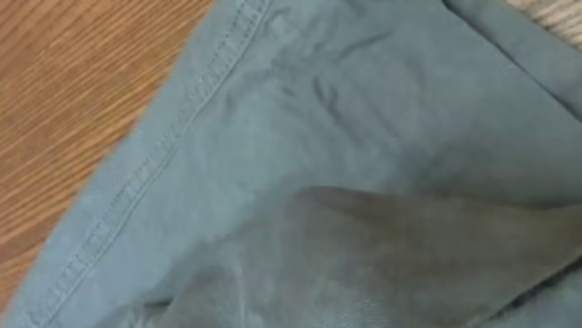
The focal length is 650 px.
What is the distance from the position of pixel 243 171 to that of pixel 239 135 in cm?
1.5

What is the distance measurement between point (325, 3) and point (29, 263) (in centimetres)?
22.5

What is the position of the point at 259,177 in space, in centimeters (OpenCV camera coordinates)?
(-1.2, 0.5, 26.9)

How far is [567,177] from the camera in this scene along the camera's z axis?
0.192m

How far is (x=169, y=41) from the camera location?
0.298 m

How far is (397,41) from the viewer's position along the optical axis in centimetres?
22.9

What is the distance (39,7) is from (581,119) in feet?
0.906

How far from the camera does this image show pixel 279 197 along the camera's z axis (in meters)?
0.261

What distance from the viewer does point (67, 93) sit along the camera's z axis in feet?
1.124

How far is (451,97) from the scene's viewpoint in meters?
0.217

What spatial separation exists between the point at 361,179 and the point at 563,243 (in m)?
0.083

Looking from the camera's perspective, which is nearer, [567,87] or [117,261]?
[567,87]

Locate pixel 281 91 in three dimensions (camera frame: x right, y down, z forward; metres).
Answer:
(-0.003, -0.029, 0.260)

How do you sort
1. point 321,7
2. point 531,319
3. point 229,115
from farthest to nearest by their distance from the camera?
point 229,115
point 321,7
point 531,319

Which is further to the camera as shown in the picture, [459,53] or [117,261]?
[117,261]

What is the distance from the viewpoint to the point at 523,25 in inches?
7.89

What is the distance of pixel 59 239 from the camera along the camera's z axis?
350 mm

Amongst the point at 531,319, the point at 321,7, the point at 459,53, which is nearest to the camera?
the point at 531,319

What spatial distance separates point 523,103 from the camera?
0.202 metres

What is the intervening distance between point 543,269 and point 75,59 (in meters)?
0.252

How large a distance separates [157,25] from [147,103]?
3.5cm

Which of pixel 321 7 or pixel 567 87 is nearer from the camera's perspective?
pixel 567 87

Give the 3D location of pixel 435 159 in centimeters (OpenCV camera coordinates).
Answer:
(5.0, -0.2, 22.1)
